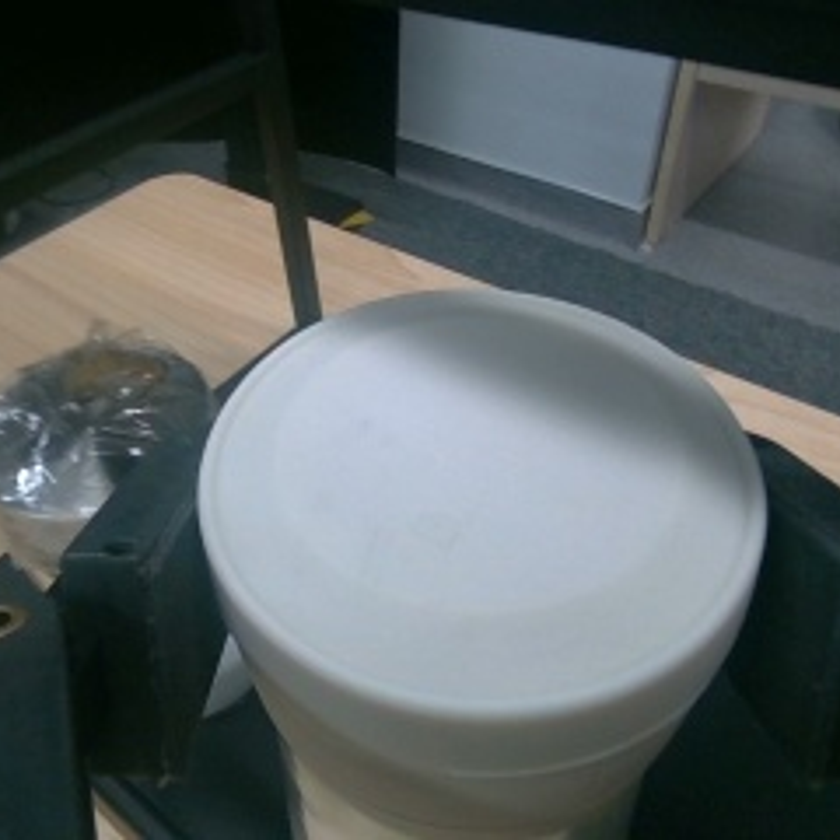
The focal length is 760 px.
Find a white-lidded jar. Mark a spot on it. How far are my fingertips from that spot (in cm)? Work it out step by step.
Where the fingertips would meet: pixel (450, 479), depth ≈ 11.2 cm
White-lidded jar: pixel (481, 484), depth ≈ 7.4 cm
Forward = object depth - fingertip depth = 7.4 - 11.2 = -3.8 cm
Right of the fingertips ≈ 0.0 cm
Down from the fingertips ≈ -0.2 cm
Total distance = sqrt(forward^2 + right^2 + down^2) = sqrt((-3.8)^2 + 0.0^2 + (-0.2)^2) = 3.8 cm
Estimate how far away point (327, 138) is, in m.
1.695
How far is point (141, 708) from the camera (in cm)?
7.3
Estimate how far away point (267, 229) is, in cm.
48.5
